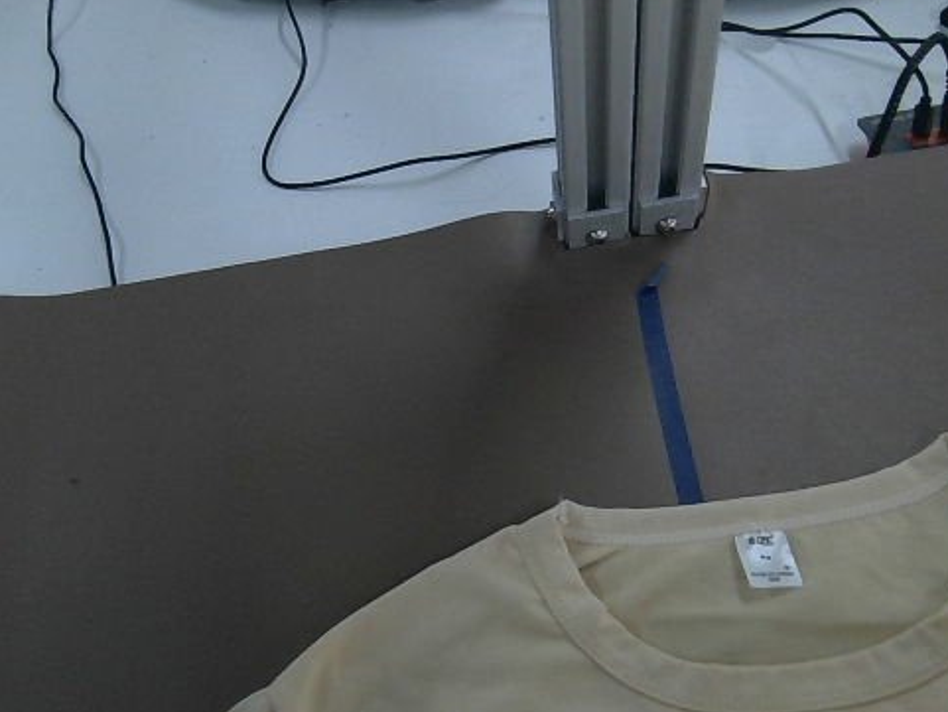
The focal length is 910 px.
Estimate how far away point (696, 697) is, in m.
0.335
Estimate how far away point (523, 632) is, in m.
0.356
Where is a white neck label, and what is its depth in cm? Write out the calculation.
Pixel: (767, 557)
Edge pixels: (759, 533), (777, 589)
Size in the image = sqrt((777 - 759)**2 + (589 - 533)**2) = 59 px
Actual size ~ 2.3 cm
Distance = focal length * actual size / size in the image = 910 * 2.3 / 59 = 35.5 cm
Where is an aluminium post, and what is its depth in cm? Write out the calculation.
Pixel: (629, 97)
Edge pixels: (554, 108), (710, 108)
Size in the image = 710 - 554 = 156 px
Actual size ~ 6.6 cm
Distance = focal length * actual size / size in the image = 910 * 6.6 / 156 = 38.5 cm
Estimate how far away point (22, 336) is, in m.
0.483
